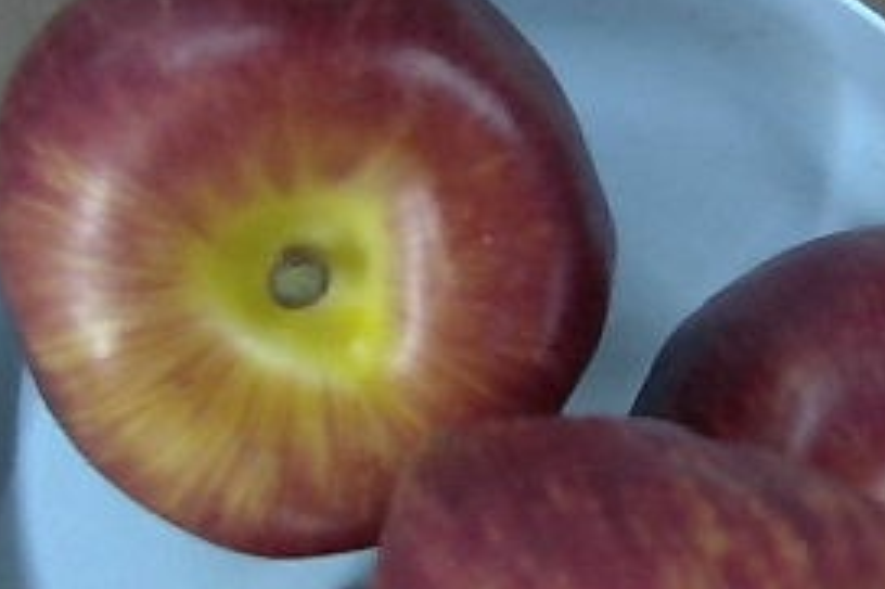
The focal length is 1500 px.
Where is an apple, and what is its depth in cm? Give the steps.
Pixel: (300, 229)
Edges: (45, 399), (530, 42)
Size in the image = √((530 - 45)² + (399 - 42)²) = 602 px
Actual size ≈ 6.9 cm
Depth = focal length × actual size / size in the image = 1500 × 6.9 / 602 = 17.2 cm
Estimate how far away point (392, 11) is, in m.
0.170
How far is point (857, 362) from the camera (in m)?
0.178
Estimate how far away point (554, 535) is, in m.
0.125
